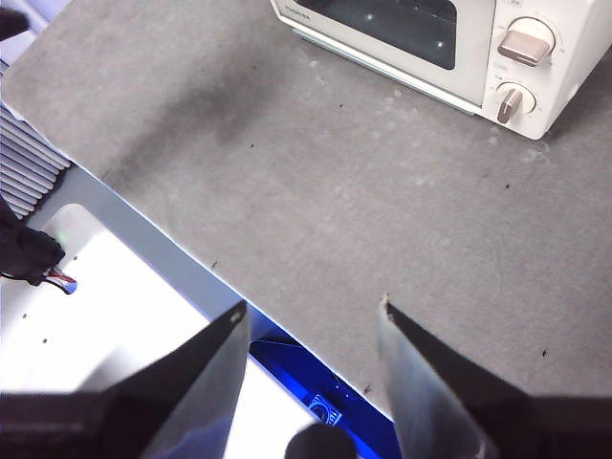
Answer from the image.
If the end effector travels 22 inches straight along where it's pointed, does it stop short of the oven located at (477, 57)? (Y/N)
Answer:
N
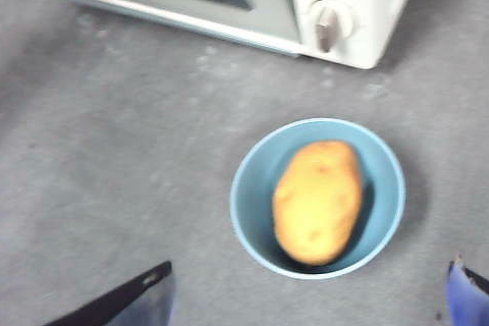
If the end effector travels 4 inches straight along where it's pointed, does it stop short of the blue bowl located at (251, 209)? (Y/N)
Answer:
Y
